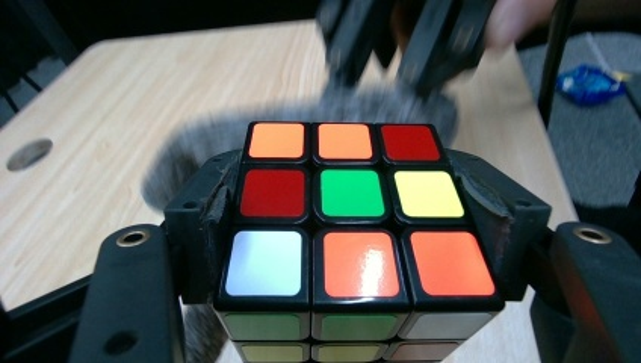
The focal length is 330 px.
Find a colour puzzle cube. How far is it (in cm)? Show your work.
Pixel: (357, 283)
Endpoints: (229, 241), (478, 241)
Size in the image = 478 − 229 = 249 px
Actual size ≈ 5.7 cm
Distance = focal length × actual size / size in the image = 330 × 5.7 / 249 = 7.6 cm
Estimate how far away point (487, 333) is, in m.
0.18
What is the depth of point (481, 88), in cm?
30.9
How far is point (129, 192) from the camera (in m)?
0.30
